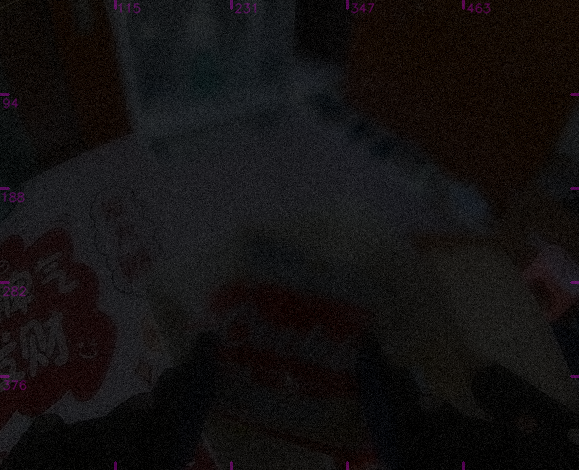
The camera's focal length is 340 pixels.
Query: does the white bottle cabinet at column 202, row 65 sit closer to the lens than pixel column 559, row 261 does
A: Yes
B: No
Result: A
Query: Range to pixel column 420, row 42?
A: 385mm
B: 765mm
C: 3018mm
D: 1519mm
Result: D
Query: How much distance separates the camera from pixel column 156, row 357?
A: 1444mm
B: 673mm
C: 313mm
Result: C
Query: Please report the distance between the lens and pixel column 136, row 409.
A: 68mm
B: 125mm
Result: A
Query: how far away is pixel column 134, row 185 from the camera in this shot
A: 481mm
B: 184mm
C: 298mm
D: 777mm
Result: A
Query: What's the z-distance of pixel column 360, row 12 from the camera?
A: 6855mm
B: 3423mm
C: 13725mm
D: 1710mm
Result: D
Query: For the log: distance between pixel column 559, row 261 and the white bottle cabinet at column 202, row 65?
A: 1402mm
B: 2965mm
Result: A
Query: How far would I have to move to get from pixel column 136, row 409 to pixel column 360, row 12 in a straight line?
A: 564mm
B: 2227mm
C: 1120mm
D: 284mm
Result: B
